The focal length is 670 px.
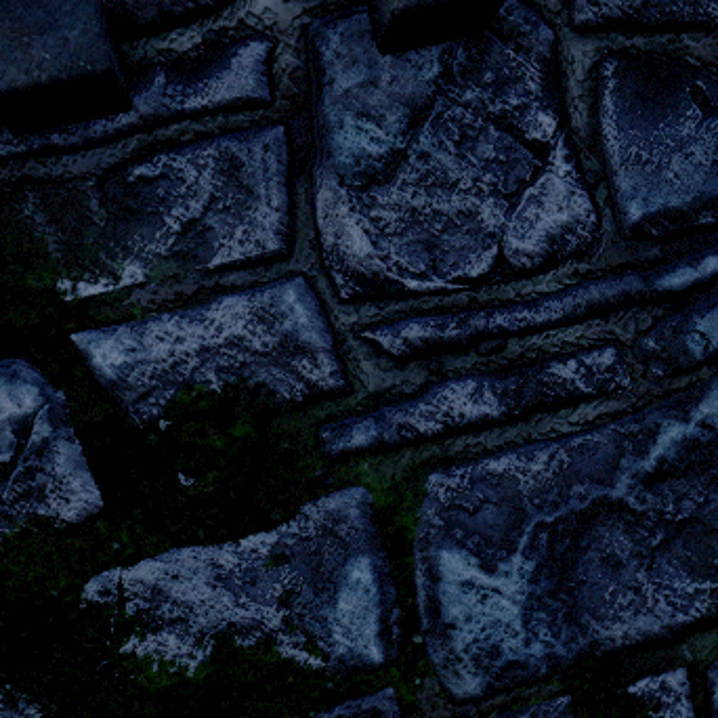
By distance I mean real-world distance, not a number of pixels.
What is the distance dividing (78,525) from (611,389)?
162 centimetres

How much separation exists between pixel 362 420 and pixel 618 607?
1.03 metres

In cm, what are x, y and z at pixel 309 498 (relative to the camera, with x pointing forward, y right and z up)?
(193, -14, -42)

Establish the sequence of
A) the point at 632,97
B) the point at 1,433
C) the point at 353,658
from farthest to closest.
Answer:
the point at 632,97 → the point at 353,658 → the point at 1,433

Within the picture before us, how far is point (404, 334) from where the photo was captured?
1977mm

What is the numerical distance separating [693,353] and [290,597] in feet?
4.77

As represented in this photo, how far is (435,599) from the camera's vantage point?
198 cm

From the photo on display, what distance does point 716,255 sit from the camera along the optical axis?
212 centimetres

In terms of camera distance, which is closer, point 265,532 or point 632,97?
point 265,532

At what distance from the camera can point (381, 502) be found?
6.43 feet

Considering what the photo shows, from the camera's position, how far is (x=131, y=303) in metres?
1.87

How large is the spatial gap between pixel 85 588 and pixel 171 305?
83 centimetres

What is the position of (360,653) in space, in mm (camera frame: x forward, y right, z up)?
(1945, 5, -906)

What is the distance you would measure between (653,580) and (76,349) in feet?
6.18

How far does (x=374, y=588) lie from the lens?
6.41 ft

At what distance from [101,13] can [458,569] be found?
5.78ft

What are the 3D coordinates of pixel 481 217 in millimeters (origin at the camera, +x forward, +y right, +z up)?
(2014, 360, 394)

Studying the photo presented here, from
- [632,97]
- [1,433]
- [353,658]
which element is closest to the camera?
[1,433]

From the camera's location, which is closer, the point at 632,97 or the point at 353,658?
the point at 353,658

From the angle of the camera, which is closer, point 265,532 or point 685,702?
point 265,532

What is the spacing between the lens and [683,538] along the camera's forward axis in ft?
6.88

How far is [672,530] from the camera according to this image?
2093mm

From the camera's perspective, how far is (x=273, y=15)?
194cm
